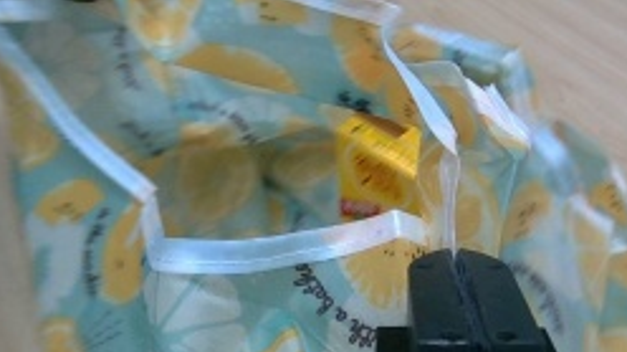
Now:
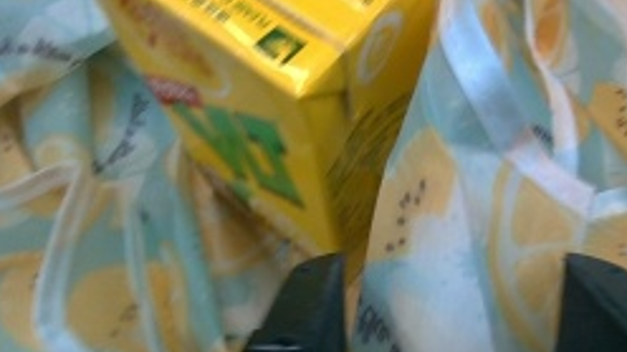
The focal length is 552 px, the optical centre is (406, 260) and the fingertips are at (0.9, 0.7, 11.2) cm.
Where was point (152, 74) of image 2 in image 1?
[348, 198]
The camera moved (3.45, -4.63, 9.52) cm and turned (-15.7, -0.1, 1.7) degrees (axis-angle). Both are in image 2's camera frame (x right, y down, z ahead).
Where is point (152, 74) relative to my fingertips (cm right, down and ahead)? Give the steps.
In image 1: (348, 198)
Lens distortion: small
Without the rotation = (348, 198) rotated by (15.7, 0.1, -1.7) degrees = (341, 38)
Shift in x = 341 - 152 = 189 px
Pixels from centre = 341 - 406 = -65 px
Depth = (focal length * move right - pixels from centre * move ahead) / shift = (552 * 3.45 - (-65) * 9.52) / 189 = (1904.4 - (-618.8)) / 189 = 2523.2 / 189 = 13.4 cm
Right of the camera = (x - centre x) * depth / focal length = (152 - 406) * 13.4 / 552 = -6.2 cm
Down from the camera = (y - centre y) * depth / focal length = (74 - 260) * 13.4 / 552 = -4.5 cm
Offset = (right, down, depth) - fingertips = (-6.2, -4.5, 13.4) - (0.9, 0.7, 11.2) = (-7.1, -5.2, 2.2) cm
Between the fingers? no
